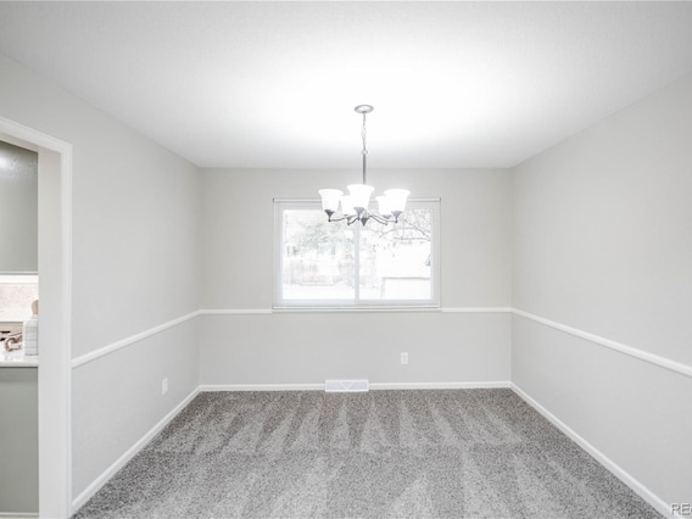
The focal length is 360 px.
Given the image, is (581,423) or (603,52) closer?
(603,52)

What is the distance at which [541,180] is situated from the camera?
132 inches

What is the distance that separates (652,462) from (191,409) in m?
3.64

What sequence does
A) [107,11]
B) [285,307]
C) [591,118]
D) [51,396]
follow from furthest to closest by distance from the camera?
[285,307] > [591,118] > [51,396] > [107,11]

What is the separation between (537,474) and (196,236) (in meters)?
3.69

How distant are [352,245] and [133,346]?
7.48 feet

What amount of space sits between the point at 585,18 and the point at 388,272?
2.95 meters

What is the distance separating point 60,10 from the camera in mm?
1468

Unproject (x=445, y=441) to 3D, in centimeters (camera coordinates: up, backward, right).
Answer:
(-145, -287, 79)

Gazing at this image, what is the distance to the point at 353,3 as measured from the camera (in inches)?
54.0

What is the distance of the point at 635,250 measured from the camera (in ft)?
7.35

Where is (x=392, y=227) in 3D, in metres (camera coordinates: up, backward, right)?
(0.37, -4.13, 0.54)

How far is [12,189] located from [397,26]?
8.85 feet

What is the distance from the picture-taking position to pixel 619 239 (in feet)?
7.80

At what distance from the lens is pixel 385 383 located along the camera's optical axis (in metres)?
4.03

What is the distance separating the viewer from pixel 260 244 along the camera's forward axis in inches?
160

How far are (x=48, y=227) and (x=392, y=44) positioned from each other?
2.12 meters

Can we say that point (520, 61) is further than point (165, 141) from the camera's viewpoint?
No

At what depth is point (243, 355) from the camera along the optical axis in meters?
4.08

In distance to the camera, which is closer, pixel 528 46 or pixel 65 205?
pixel 528 46

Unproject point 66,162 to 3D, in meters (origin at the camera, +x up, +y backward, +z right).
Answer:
(0.56, -2.17, -1.61)

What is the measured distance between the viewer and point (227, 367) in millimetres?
4084

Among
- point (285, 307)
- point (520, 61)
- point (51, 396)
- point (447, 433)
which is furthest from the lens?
point (285, 307)
